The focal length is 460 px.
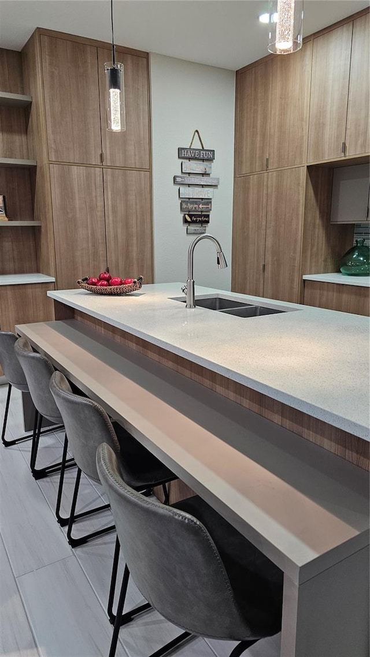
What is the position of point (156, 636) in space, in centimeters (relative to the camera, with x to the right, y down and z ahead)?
(-10, 104, 155)

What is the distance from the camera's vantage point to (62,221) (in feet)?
13.0

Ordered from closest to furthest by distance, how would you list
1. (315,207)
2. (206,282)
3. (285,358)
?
(285,358)
(315,207)
(206,282)

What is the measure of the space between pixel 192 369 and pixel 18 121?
11.4 ft

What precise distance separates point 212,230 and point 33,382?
318cm

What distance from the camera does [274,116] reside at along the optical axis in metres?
4.24

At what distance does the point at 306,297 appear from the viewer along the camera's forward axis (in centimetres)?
417

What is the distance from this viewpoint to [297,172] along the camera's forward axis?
406 centimetres

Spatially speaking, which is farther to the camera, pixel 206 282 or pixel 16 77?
pixel 206 282

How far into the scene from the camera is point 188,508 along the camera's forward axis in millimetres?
1433

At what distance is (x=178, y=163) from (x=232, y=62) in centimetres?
109

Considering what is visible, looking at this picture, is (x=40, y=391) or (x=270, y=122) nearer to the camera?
(x=40, y=391)

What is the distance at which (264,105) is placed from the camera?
4355mm

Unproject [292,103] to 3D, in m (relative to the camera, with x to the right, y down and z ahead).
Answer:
(0.95, -1.98, 4.04)

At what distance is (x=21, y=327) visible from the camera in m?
3.07

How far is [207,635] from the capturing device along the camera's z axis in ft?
3.36

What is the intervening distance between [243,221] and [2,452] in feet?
10.6

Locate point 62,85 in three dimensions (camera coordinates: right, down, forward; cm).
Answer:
(-101, -200, 379)

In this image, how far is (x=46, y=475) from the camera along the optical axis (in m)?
2.55

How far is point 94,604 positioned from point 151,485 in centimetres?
48

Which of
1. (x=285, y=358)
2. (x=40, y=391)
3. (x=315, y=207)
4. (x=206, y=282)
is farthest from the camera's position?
(x=206, y=282)

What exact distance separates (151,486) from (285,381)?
0.74 metres

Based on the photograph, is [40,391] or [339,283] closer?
[40,391]
